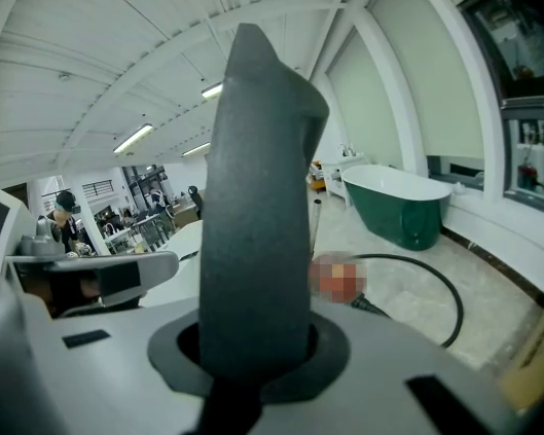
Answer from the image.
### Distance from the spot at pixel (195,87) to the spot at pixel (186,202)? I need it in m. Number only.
4.70

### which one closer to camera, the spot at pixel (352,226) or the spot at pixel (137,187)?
spot at pixel (352,226)

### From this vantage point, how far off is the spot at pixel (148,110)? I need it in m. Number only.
2.05

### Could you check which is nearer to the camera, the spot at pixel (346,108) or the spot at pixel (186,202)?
spot at pixel (346,108)

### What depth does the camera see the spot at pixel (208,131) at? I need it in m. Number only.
4.52

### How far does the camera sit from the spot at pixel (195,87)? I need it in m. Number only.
2.10

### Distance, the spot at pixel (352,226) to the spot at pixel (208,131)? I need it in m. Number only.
5.10

